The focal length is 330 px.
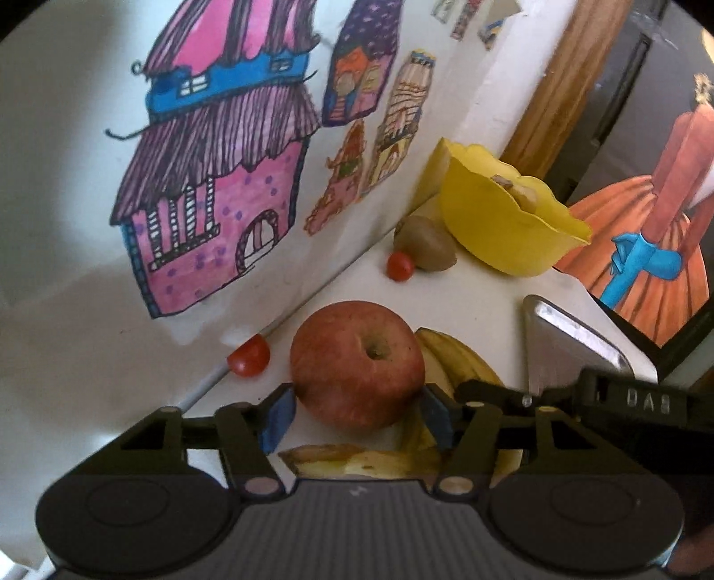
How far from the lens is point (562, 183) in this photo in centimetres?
59.8

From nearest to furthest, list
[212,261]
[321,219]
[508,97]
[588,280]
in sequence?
[212,261] < [321,219] < [508,97] < [588,280]

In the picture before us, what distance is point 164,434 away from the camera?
0.082m

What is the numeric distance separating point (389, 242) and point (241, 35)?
0.293 m

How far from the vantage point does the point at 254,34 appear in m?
0.063

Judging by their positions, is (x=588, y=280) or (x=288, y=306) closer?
(x=288, y=306)

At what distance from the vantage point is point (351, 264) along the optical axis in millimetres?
296

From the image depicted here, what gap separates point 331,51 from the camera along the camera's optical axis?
9.1 cm

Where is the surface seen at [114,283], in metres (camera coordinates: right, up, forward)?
(-0.069, 0.007, 0.075)

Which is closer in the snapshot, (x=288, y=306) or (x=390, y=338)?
(x=390, y=338)

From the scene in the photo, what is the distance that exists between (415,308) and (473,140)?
1.097ft

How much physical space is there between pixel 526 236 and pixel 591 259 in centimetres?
55.0

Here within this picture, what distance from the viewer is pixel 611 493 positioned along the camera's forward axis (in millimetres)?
47

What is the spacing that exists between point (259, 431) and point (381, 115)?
0.542 feet

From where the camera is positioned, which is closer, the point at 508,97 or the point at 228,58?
the point at 228,58

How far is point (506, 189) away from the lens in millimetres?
292

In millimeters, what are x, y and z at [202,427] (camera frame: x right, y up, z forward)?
(-47, -36, 89)

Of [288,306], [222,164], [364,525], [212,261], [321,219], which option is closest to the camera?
[364,525]

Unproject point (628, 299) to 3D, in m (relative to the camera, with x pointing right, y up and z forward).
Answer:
(0.745, 0.031, 0.685)

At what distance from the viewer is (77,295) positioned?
2.51 inches

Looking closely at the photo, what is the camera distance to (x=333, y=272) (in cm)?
26.1

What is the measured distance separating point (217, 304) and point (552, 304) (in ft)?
1.225

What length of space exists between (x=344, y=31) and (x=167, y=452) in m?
0.144
